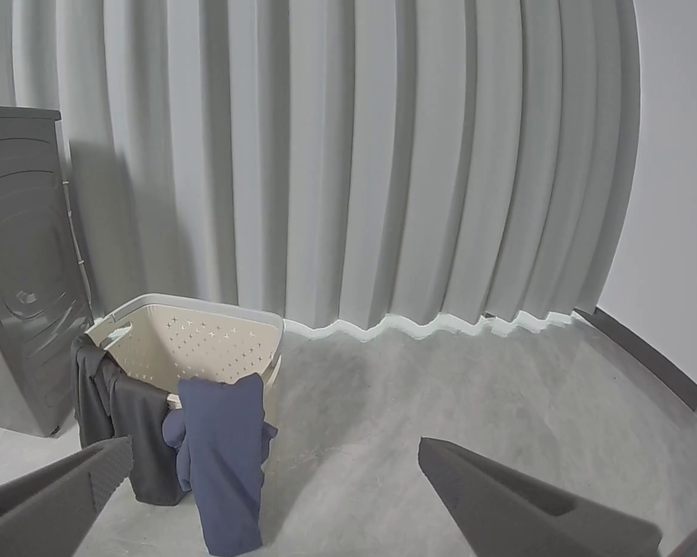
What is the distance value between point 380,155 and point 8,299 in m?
1.112

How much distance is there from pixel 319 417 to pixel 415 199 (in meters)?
0.802

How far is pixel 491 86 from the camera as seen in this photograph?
1003 millimetres

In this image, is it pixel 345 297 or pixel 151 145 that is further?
pixel 345 297

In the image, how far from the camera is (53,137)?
1.825 feet

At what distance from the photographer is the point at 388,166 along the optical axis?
0.996m

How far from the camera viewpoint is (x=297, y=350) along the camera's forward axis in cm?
110.9

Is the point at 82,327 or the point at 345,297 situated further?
the point at 345,297

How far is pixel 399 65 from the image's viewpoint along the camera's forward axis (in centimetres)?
87.5

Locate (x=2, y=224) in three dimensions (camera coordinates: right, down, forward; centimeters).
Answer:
(-73.3, -12.8, 40.9)

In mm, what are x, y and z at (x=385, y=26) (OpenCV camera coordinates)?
(154, -774, 831)

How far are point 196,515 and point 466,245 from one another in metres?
1.224

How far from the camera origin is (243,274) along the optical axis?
3.560 ft

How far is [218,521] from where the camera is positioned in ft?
1.340

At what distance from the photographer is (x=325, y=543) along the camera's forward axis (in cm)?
50.7

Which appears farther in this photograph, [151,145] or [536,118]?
[536,118]

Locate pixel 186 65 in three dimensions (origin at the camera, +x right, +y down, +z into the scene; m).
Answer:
(-0.453, -0.659, 0.751)

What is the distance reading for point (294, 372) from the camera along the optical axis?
0.989 m

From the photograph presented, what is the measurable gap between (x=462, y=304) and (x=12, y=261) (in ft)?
4.947

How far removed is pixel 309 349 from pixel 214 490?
0.729 meters

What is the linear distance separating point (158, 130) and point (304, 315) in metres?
0.841
